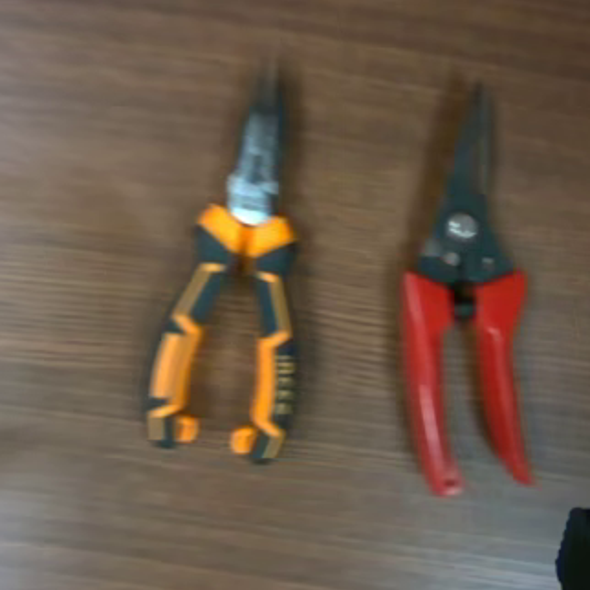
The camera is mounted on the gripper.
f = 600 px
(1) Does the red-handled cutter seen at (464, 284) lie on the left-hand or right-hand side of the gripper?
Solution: right
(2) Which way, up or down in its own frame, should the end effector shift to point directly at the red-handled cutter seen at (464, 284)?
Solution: down
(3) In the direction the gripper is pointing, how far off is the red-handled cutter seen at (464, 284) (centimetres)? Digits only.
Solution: 16.1
